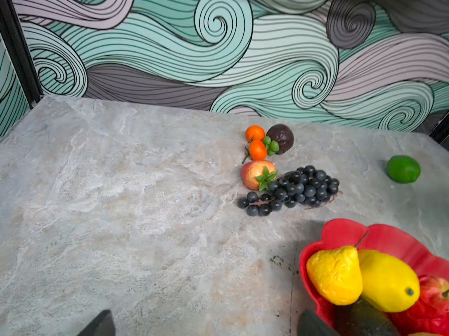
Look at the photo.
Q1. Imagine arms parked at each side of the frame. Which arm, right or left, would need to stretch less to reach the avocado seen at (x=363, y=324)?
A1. Right.

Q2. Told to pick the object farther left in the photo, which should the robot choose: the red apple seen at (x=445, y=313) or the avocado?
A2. The avocado.

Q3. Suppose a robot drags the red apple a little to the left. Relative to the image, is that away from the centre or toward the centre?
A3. Toward the centre.

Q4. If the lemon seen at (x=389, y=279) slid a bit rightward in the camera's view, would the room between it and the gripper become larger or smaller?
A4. Larger.

